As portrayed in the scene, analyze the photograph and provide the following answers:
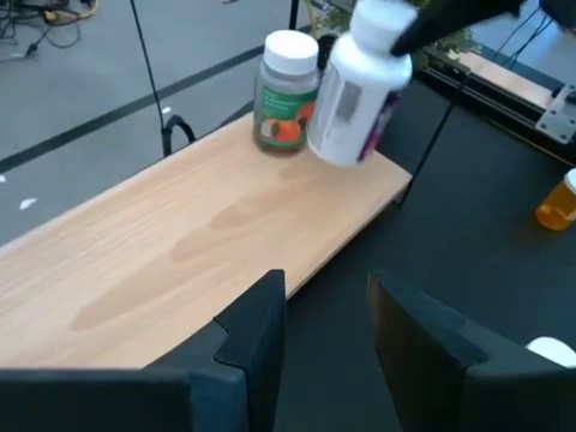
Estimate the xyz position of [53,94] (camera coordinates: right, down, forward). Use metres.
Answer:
(-1.084, -0.562, 1.791)

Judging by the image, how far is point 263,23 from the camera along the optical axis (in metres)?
2.444

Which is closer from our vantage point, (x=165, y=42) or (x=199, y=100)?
(x=199, y=100)

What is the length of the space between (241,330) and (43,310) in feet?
0.947

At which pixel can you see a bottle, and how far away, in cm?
(358, 89), 29.8 cm

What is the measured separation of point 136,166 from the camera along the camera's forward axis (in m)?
1.573

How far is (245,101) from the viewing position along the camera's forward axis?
1.921m

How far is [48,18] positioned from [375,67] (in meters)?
2.500

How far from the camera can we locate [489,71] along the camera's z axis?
0.701 m

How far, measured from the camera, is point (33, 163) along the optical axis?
59.95 inches

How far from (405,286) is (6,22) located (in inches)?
107.38

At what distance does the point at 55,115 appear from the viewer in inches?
67.00

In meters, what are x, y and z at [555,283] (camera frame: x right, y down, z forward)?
(0.301, 0.076, 0.431)

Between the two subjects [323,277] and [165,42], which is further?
[165,42]

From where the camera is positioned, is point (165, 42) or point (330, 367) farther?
point (165, 42)

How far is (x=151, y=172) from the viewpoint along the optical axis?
0.391 m

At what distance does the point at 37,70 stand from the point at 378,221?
208.3cm

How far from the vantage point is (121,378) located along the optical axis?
35 mm
